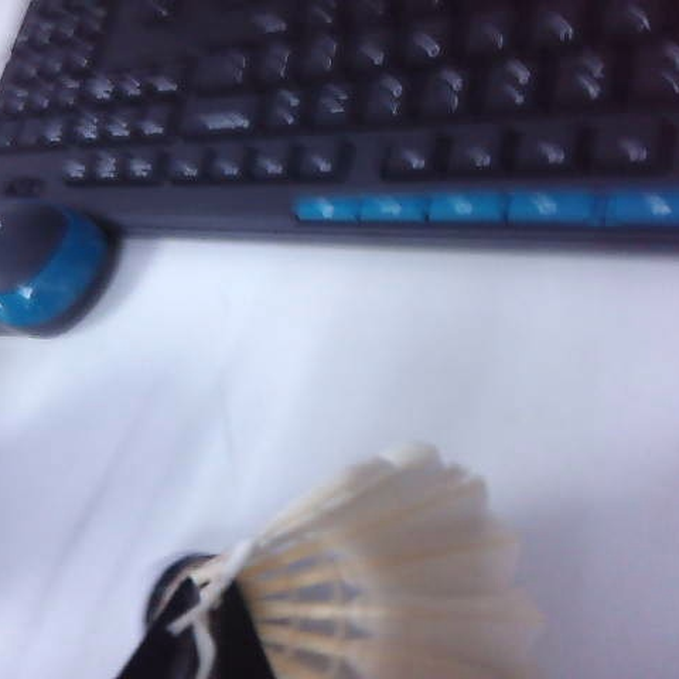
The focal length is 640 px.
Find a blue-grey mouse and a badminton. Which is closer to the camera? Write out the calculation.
Blue-grey mouse: at (19, 272), depth: about 23.9 cm
Badminton: at (393, 573), depth: about 12.9 cm
Comparison: 12.9 < 23.9
Closer to the camera: badminton
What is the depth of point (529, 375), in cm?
16.6
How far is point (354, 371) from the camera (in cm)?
18.9
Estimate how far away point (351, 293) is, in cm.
20.7
